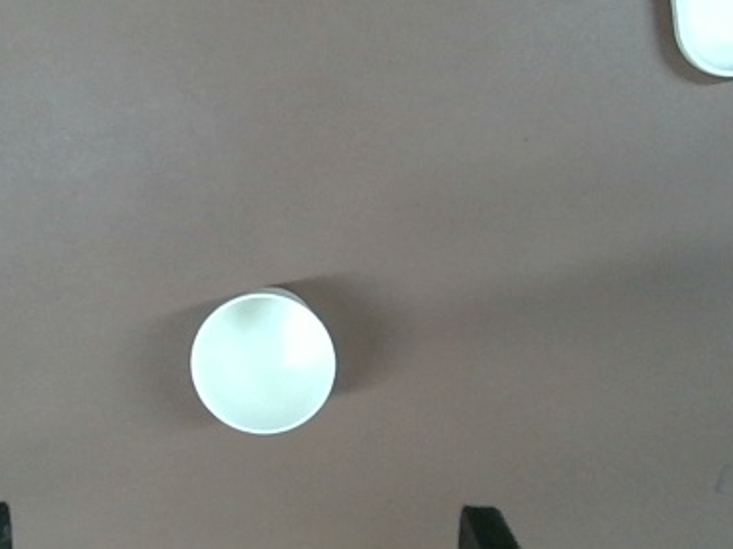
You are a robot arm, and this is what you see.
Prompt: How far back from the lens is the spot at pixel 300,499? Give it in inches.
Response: 19.8 inches

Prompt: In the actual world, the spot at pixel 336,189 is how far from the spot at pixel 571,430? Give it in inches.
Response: 8.6 inches

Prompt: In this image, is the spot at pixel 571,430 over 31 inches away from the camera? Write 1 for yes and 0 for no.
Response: 0

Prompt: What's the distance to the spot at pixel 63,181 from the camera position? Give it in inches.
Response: 18.1 inches

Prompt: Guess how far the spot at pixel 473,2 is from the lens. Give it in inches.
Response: 18.3 inches

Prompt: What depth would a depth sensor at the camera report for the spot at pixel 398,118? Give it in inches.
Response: 18.5 inches

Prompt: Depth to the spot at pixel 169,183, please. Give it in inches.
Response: 18.3 inches

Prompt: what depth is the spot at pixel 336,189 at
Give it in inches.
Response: 18.7 inches

